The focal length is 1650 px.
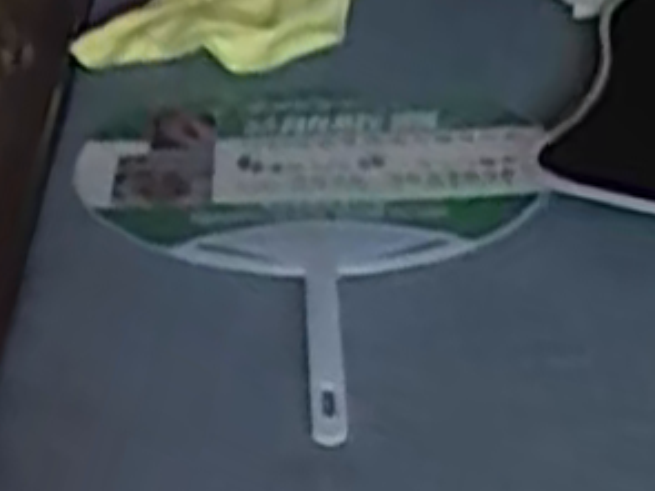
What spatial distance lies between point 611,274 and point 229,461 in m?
0.181

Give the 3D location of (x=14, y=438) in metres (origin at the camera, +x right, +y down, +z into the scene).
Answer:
(-0.113, 0.070, 0.590)

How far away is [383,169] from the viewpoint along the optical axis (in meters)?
0.794

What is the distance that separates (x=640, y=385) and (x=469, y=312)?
4.25 inches

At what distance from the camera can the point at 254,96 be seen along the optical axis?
85.5 centimetres

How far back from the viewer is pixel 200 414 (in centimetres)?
62.5

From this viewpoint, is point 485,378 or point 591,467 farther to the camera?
point 485,378

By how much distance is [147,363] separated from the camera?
2.151 feet

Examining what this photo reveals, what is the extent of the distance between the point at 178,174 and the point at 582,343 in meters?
0.240

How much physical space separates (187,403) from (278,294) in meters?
0.075

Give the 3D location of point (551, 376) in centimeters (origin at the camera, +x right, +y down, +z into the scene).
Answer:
(8.3, 4.9, 61.4)

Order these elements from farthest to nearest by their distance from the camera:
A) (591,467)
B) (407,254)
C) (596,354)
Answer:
(407,254) → (596,354) → (591,467)

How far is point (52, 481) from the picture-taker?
0.570m

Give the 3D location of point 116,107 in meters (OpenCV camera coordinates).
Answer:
(-0.111, -0.072, 0.861)

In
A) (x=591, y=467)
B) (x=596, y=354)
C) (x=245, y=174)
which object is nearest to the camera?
(x=591, y=467)

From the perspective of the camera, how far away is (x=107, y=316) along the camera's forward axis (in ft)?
2.237

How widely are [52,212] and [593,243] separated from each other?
0.804 feet

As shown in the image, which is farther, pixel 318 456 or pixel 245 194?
pixel 245 194

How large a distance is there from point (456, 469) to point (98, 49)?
1.423ft

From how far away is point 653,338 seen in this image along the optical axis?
615 mm

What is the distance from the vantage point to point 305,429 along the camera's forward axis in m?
0.603

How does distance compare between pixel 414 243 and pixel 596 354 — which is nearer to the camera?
pixel 596 354

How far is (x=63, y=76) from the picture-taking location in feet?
2.923
